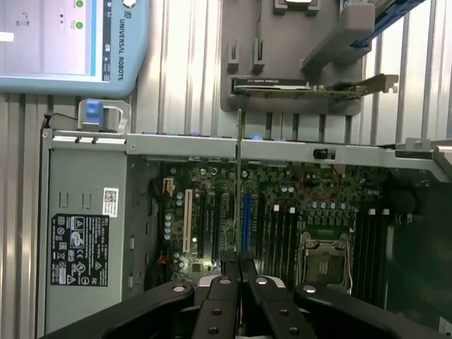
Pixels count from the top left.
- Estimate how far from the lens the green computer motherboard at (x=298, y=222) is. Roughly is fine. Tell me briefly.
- Maybe 396 mm.
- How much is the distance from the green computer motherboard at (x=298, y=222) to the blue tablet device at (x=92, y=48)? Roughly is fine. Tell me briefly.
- About 371 mm.
